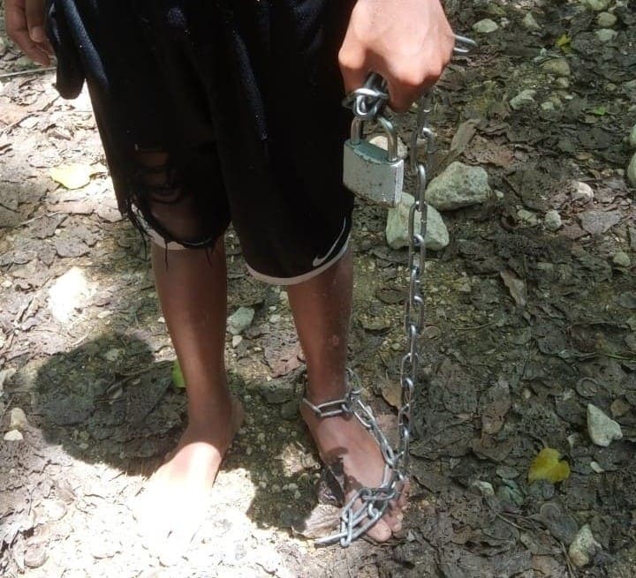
**Depth estimate for the rock at (402,226), please. (Unit: m)**
About 1.85 m

**How far is the rock at (402,226) from the pebble at (458,187)? (Unit: m)**
About 0.12 m

**How far is the padlock at (374,166) away from the spot at (421,478)? (Unit: m)**
About 0.56 m

**Tell me how far it is between the spot at (6,70) and the spot at (208,277). (Unit: m)**
About 1.11 m

**Tell me how far into the scene the pebble at (458,187) sits, measured from the camera. (Unit: m)**
About 1.89 m

**What's the z-distance of the padlock at (374,166) from the camera? (Unit: m)**
About 1.14 m

**Estimate how far from the lens the spot at (6,70) is. (Unit: m)**
About 2.36 m

**does the camera sit more than 3.4 m from the spot at (266,357)
Return a boolean.**
False

